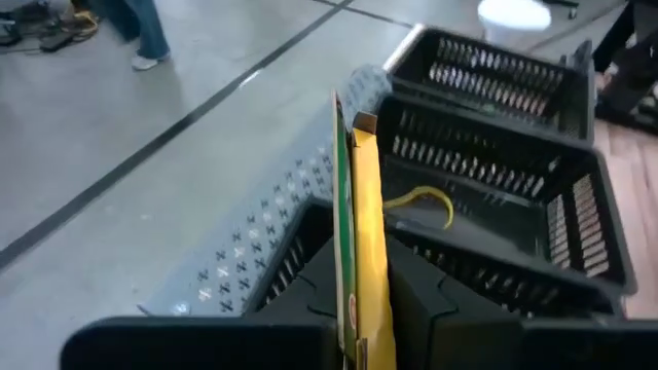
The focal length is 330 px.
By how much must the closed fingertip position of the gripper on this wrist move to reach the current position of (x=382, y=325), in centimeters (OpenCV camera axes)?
(0.1, 1.2, -3.4)

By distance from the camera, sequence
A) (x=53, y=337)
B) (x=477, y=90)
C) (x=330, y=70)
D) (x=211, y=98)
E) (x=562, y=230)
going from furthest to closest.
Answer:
(x=330, y=70)
(x=211, y=98)
(x=53, y=337)
(x=477, y=90)
(x=562, y=230)

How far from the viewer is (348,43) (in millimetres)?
2484

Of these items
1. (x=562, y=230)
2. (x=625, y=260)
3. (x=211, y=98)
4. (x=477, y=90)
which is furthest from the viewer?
(x=211, y=98)

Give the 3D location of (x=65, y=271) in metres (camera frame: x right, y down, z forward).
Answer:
(-0.987, 0.307, 1.219)

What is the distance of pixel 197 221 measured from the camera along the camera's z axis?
1.388m

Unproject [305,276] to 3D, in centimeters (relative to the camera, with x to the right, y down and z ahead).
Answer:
(-0.6, 2.0, 7.4)

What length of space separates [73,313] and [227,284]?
131.6 centimetres

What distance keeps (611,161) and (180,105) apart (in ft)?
6.363

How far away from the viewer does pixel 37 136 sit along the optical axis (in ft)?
5.428

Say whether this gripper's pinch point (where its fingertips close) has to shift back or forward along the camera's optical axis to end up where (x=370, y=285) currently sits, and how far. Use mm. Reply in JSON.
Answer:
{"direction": "back", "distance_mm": 30}

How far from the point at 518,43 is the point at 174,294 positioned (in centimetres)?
51.1

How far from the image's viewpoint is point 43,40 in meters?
2.146

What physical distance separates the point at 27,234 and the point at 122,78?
1.121m

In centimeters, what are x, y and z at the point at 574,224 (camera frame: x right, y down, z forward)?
(15.9, 2.3, 21.7)

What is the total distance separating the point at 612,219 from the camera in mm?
185

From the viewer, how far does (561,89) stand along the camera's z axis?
0.313 m

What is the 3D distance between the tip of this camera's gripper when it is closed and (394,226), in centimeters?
7.7

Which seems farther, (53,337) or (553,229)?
(53,337)

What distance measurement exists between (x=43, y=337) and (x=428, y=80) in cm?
140.0

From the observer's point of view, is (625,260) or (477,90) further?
(477,90)

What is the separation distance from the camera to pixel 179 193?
1.480 metres

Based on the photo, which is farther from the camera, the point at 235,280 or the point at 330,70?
the point at 330,70

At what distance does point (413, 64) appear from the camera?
32.0 centimetres

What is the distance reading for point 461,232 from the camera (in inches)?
9.43

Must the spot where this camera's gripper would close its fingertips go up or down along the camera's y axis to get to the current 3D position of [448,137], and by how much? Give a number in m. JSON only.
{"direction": "up", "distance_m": 0.060}
